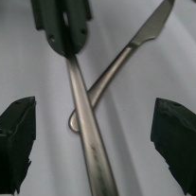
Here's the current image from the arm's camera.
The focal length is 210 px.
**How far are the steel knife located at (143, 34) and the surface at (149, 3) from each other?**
5.9 cm

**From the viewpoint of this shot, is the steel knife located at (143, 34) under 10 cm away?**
no

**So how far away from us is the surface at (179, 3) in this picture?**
26.3 cm

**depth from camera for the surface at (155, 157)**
16.9 cm

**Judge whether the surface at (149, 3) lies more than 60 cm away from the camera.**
no

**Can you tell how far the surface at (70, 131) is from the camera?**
17.8 cm

